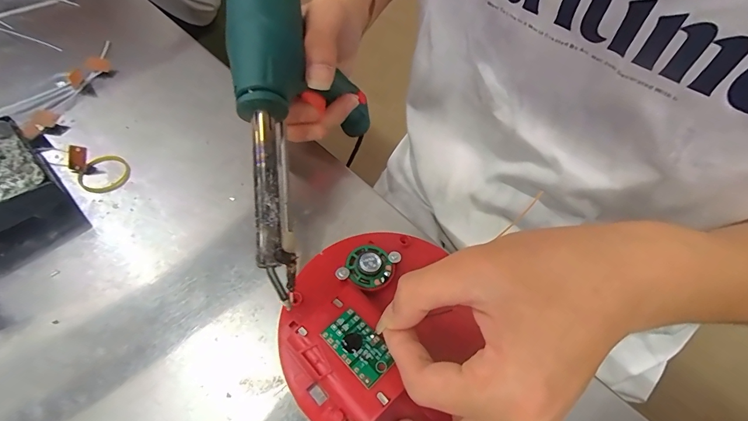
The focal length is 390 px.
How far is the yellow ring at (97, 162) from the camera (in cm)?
26.7
